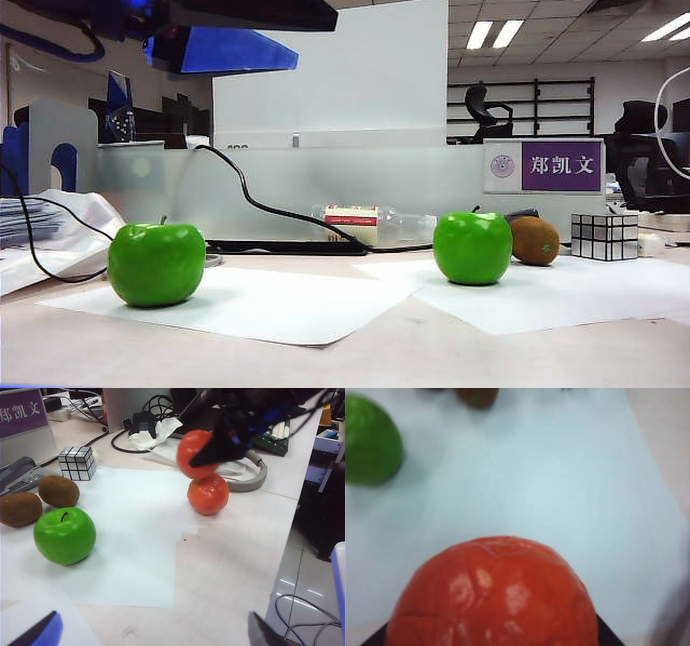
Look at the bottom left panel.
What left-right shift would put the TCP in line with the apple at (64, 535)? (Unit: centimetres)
14.0 left
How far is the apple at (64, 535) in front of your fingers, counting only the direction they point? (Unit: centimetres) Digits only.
20.4
